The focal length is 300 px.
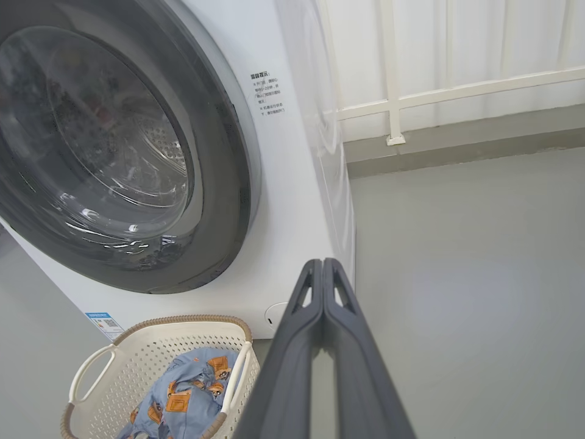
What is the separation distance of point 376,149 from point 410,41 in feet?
1.24

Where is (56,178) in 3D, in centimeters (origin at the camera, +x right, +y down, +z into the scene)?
(-37.5, -6.6, 49.4)

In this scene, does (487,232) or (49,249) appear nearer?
(49,249)

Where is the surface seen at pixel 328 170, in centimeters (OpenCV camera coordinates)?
(5.7, -7.8, 47.6)

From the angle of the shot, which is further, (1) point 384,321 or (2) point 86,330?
(2) point 86,330

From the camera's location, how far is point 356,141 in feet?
4.05

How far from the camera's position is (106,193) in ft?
1.71

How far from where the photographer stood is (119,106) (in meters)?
0.42

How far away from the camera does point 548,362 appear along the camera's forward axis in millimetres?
435

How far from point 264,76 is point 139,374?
571mm

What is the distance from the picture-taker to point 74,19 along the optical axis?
31.6 cm

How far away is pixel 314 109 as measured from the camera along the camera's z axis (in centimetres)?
42.1

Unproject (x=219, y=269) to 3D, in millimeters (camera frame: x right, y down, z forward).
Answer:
(-106, 73, 445)

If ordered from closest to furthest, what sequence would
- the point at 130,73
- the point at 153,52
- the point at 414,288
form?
the point at 153,52 → the point at 130,73 → the point at 414,288

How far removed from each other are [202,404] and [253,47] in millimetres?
489

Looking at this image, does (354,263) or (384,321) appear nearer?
(384,321)

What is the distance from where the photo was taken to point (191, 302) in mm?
578

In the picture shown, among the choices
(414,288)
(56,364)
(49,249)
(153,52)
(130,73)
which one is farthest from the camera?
(56,364)

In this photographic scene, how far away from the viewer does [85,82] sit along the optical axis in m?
0.40

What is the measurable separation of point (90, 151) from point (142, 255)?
0.596 ft

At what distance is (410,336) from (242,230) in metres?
0.38

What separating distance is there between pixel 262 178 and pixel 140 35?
0.20m

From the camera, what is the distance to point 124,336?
56.4 centimetres
